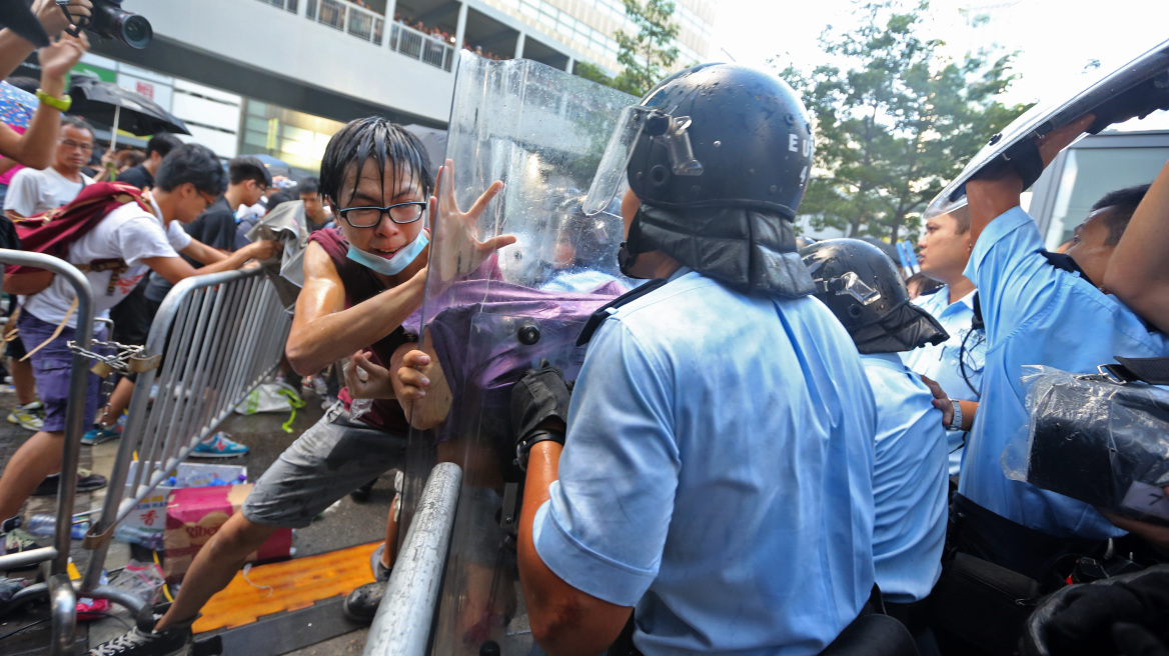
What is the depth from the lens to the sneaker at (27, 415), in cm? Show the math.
Opposite edges: (8, 416), (44, 416)
True size across the line of sight ≈ 25.8 cm
Apparent size = 44 - 8 = 36 px
Focal length ≈ 580 px
Depth = focal length * true size / apparent size = 580 * 25.8 / 36 = 415.7 cm
